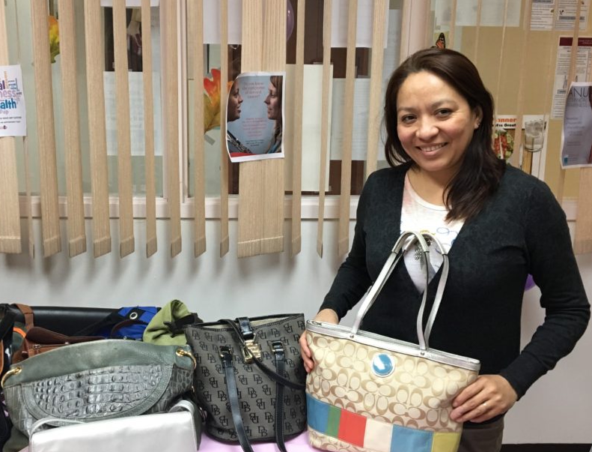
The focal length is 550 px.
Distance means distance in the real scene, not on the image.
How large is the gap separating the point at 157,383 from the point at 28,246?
3.71ft

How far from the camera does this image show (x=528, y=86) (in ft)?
6.54

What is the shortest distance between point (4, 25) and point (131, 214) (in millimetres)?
725

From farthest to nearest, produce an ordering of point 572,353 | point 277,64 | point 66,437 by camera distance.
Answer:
point 572,353 > point 277,64 > point 66,437

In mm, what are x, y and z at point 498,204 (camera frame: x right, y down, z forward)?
(425, -46, 1152)

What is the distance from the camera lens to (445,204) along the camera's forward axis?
3.94ft

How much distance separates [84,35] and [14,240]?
747 millimetres

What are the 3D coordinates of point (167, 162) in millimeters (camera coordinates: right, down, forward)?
(-456, -226, 1962)

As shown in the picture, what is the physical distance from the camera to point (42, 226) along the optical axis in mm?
1910

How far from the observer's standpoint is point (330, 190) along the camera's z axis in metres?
2.05

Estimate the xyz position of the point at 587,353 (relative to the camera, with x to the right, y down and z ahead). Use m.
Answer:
(1.17, 0.51, 2.20)

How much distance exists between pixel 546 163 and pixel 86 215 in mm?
1699

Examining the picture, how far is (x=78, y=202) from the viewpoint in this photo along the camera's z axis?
1897 mm

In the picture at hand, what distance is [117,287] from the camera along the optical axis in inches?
81.3

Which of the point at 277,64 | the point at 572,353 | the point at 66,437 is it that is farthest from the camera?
the point at 572,353

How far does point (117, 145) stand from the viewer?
190 cm

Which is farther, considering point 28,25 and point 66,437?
point 28,25

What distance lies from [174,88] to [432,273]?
1.13 metres

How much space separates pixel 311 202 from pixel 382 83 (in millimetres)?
489

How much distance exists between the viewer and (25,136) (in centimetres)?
187

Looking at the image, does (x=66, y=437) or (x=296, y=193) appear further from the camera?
(x=296, y=193)

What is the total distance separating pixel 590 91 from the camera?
1924mm
